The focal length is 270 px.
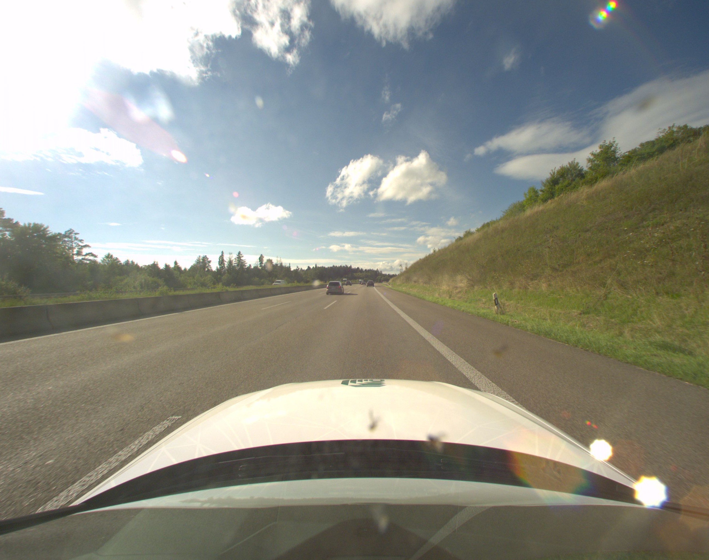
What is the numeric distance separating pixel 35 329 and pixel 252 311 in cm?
719

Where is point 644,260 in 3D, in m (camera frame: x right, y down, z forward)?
(9.89, -0.60, 9.22)

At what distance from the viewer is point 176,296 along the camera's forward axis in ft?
49.5

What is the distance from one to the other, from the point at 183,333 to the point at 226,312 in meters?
5.79

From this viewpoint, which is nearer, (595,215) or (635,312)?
(635,312)

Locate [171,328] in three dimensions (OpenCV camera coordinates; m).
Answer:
(-6.39, 1.67, 9.00)

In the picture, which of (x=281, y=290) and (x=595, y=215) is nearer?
(x=595, y=215)

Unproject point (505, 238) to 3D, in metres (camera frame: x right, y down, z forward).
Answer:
(15.00, -4.01, 27.22)

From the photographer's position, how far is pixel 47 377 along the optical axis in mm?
4310

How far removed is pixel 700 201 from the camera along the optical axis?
10529 mm

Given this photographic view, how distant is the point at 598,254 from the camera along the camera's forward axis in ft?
40.1

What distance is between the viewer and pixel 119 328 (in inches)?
356

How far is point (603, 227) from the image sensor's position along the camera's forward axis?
1446 centimetres

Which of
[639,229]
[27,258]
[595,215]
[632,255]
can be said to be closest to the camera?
[632,255]

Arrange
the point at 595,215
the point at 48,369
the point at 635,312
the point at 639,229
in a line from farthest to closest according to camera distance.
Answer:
1. the point at 595,215
2. the point at 639,229
3. the point at 635,312
4. the point at 48,369

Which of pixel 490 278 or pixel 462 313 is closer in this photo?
pixel 462 313

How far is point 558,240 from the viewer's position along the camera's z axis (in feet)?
58.0

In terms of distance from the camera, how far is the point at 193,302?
16.5 meters

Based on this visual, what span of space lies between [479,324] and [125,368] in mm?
9313

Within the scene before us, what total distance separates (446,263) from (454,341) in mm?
35963

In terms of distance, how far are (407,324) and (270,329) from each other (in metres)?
4.51

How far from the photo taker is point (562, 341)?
6295 mm

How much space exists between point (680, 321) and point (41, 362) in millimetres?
14225
